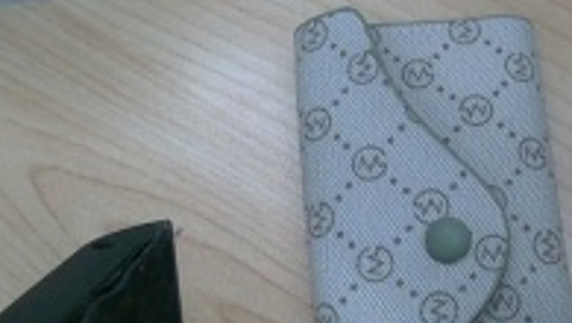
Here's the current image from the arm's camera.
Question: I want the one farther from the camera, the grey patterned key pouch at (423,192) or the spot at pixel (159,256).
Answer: That's the grey patterned key pouch at (423,192).

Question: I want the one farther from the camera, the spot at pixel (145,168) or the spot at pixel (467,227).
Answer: That's the spot at pixel (145,168).

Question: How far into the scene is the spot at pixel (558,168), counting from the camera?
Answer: About 169 millimeters.

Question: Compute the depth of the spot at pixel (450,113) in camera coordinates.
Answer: It's 160 millimeters away.

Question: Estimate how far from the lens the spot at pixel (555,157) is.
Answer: I'd estimate 170 millimeters.

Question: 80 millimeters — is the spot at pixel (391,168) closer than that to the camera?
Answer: no

